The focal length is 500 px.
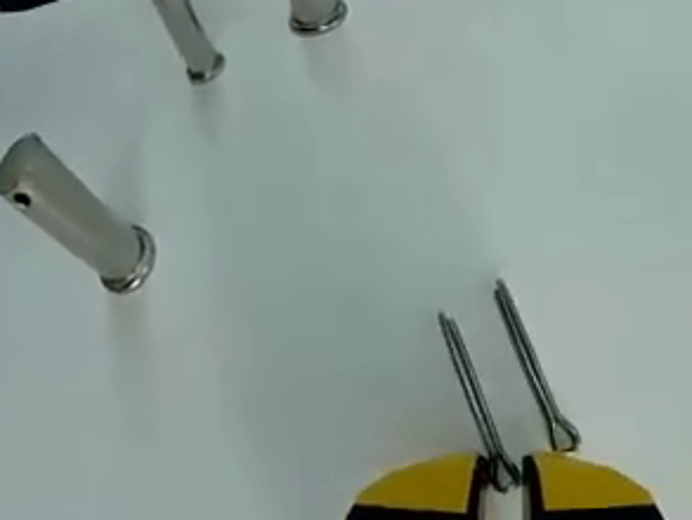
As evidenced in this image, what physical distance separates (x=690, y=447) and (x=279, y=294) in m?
0.131

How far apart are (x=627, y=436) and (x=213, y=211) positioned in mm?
152

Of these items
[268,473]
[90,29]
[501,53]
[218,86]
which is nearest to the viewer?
[268,473]

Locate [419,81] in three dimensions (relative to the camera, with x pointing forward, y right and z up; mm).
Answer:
(182, 26, 68)

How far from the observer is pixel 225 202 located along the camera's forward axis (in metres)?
0.177

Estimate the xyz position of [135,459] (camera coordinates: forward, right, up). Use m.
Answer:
(0.145, -0.072, -0.064)

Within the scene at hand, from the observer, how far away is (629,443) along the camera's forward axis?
114mm

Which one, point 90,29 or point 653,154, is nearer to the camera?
point 653,154

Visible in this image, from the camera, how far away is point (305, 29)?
0.206m

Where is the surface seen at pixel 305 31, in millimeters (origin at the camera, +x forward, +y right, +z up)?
(207, -22, 100)

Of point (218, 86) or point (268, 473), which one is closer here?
point (268, 473)

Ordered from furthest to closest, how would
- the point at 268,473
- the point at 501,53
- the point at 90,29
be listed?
the point at 90,29 > the point at 501,53 > the point at 268,473

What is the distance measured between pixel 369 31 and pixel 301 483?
0.574 feet

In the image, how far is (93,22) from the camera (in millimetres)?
267

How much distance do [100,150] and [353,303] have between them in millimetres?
145

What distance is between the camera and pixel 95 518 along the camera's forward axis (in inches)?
5.49

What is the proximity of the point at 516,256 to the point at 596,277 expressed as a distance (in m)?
0.025

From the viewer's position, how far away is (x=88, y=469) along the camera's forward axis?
0.147 m

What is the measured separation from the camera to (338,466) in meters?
0.131

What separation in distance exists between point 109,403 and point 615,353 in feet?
0.535

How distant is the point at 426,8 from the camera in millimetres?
201

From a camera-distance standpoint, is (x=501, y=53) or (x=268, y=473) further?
(x=501, y=53)

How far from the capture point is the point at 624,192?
144 millimetres
